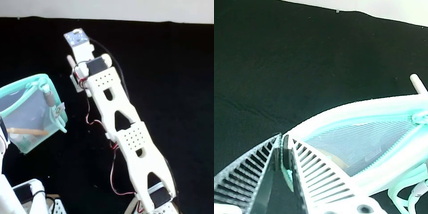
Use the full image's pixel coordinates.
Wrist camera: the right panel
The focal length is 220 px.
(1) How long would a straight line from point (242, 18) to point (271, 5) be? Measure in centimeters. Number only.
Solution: 8.0
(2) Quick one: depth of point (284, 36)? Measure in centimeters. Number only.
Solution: 49.3
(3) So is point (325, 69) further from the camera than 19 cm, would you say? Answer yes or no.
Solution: Yes
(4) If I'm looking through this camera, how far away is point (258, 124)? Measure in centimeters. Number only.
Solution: 39.9
